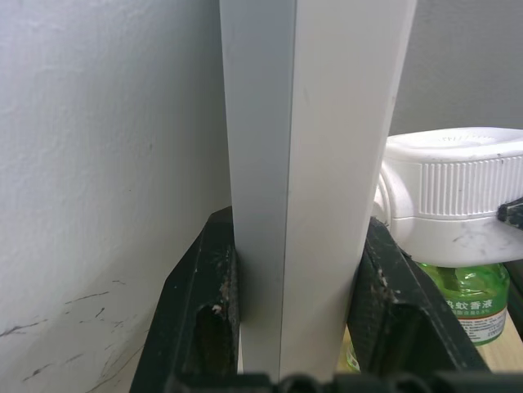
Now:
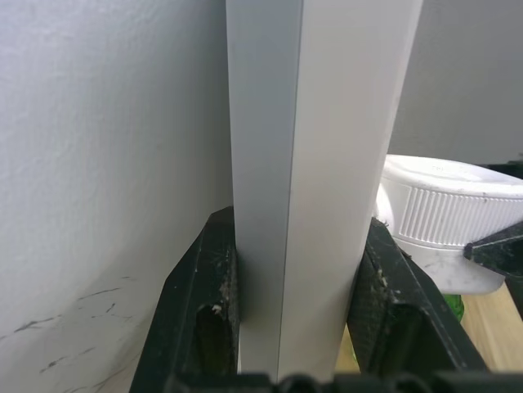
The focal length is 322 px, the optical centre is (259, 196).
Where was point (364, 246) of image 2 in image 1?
[363, 245]
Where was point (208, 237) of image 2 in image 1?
on the gripper
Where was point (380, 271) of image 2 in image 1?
on the gripper
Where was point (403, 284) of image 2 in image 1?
on the gripper
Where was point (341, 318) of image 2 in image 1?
on the gripper
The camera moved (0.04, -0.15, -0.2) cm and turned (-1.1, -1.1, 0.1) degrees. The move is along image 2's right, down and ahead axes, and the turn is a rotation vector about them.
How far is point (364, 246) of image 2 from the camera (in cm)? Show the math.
In image 1: (363, 245)
Lens distortion: small
Corrected for the turn = (363, 245) rotated by (1.1, 1.1, -0.1) degrees = (370, 239)
Disparity in y = 239 - 246 = -7 px, too small to triangulate
Depth by eye ≈ 6.7 cm
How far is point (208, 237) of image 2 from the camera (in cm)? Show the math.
In image 1: it moves with the camera, so can't triangulate
Depth by eye ≈ 7.4 cm
